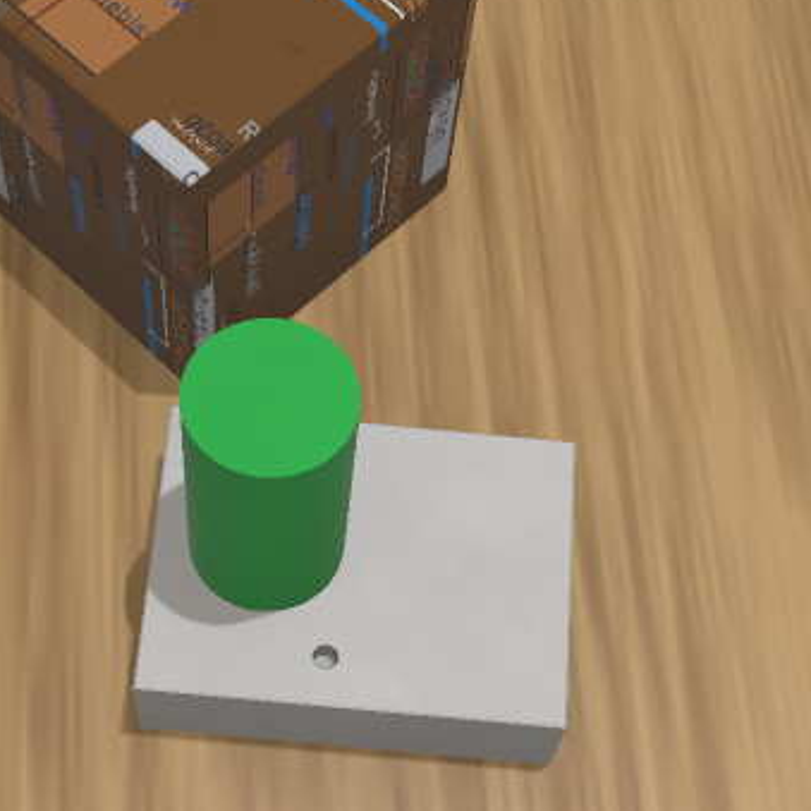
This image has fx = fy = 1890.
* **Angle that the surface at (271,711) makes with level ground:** 89 degrees
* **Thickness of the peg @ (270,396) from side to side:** 3.1 cm
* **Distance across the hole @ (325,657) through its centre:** 0.5 cm
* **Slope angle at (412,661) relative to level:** 0 degrees
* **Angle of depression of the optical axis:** 61 degrees
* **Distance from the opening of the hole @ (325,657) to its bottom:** 0.6 cm
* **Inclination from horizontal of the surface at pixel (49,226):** 90 degrees
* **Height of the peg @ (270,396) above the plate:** 5.9 cm
